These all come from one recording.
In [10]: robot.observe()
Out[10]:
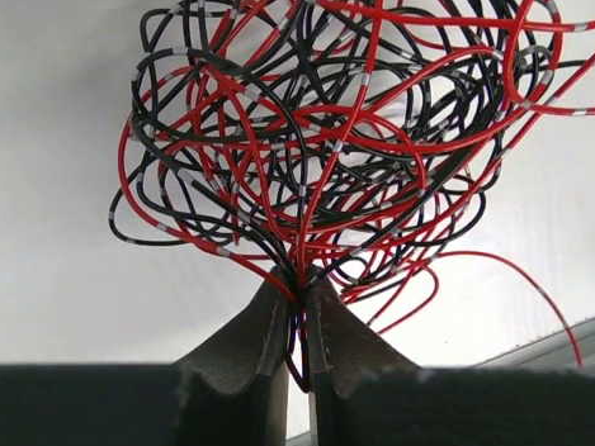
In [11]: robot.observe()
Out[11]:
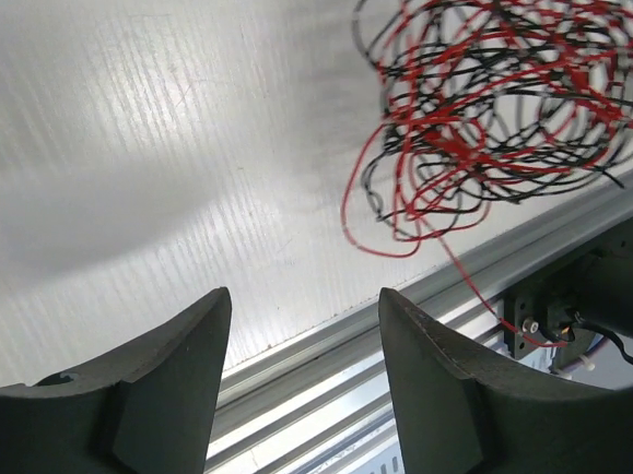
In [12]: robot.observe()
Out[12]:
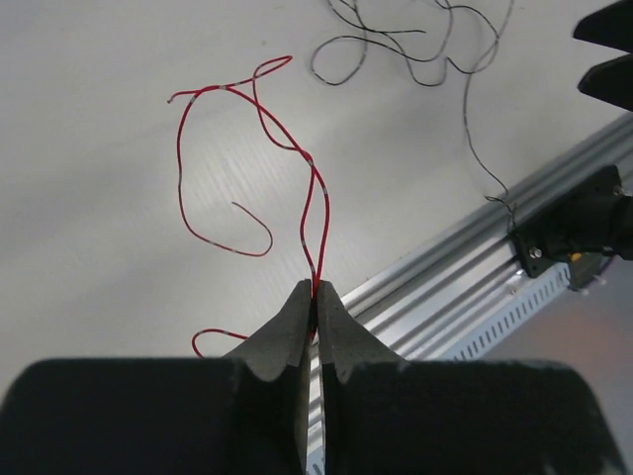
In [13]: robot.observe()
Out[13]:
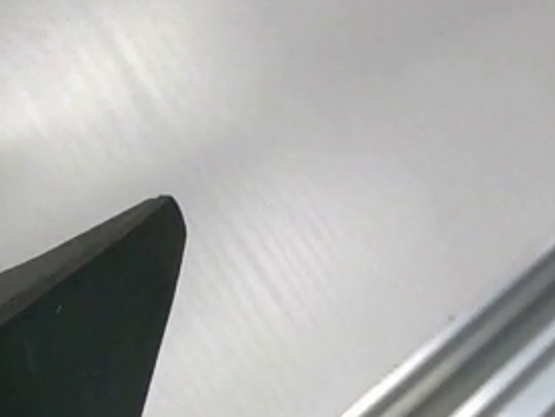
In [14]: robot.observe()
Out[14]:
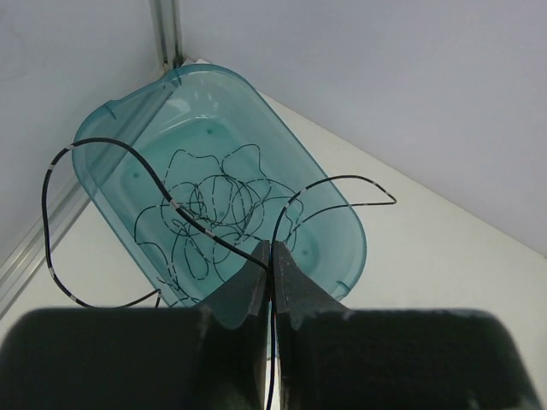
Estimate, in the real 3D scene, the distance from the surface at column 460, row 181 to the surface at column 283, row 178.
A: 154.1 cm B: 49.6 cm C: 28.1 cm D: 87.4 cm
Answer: C
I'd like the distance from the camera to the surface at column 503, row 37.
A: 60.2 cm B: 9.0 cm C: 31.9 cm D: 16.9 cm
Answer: C
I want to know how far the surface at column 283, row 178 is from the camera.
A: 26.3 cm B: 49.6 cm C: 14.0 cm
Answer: B
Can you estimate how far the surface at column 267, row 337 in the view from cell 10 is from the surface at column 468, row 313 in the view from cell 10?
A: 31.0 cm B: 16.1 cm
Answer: B
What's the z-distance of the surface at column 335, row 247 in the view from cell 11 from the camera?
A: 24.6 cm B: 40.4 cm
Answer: A
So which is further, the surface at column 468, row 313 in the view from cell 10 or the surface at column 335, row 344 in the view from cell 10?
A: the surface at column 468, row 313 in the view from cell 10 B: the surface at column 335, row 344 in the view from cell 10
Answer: A
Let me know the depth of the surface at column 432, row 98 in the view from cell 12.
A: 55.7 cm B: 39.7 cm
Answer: B
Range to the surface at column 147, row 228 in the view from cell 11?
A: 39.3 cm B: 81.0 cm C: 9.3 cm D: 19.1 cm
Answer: D
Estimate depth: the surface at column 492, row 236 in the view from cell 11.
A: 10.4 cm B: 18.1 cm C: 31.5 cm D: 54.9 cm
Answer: C
